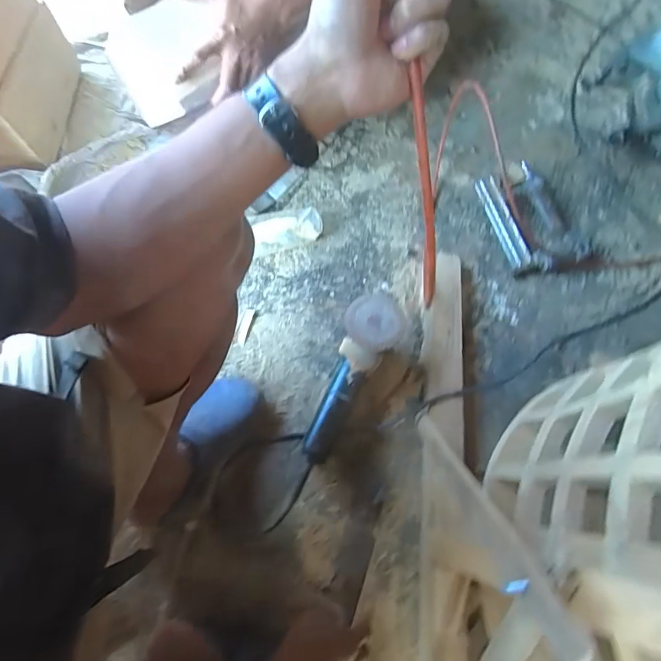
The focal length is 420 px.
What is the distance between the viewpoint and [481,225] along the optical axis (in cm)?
88.2

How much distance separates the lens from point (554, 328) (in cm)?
80.6

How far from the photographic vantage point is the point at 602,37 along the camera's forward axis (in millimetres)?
1041

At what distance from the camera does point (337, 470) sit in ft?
2.316

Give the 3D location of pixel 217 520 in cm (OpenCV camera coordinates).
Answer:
(-18.3, 30.7, 68.7)

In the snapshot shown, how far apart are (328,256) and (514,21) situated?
854mm

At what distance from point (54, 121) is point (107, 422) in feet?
2.569

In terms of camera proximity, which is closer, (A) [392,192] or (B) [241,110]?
(B) [241,110]

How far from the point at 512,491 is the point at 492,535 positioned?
184 millimetres

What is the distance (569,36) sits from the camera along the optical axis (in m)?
1.083

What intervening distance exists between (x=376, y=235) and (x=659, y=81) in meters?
0.708

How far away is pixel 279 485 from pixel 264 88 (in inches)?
22.82

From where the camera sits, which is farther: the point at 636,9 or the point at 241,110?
the point at 636,9

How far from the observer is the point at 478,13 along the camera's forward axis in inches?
43.21

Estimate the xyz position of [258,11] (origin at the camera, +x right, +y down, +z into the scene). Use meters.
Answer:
(-0.102, -0.455, 0.605)

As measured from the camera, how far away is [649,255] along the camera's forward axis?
0.862 meters

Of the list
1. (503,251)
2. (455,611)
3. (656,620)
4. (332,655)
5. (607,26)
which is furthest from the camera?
(607,26)

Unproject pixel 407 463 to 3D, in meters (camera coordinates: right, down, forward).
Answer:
(0.129, 0.223, 0.712)

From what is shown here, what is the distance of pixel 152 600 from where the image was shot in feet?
2.031

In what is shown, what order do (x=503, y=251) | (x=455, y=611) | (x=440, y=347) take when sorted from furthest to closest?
(x=503, y=251) > (x=440, y=347) > (x=455, y=611)

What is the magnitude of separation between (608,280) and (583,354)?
0.552 feet

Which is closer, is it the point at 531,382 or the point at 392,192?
the point at 531,382

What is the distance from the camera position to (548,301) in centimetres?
82.6
